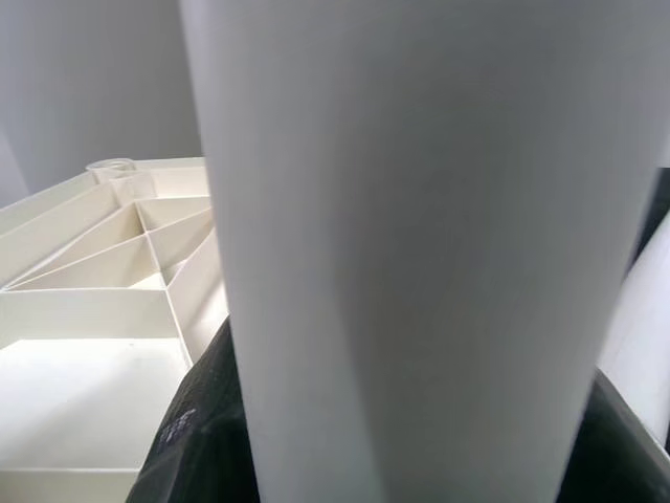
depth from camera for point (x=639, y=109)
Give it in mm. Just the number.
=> 45
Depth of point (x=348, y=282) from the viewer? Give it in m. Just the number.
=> 0.05
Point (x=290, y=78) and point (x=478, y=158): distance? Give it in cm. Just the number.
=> 2
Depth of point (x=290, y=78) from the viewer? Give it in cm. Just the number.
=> 4
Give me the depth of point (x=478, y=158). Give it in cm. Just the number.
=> 4
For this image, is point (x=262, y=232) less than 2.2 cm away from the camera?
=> nope
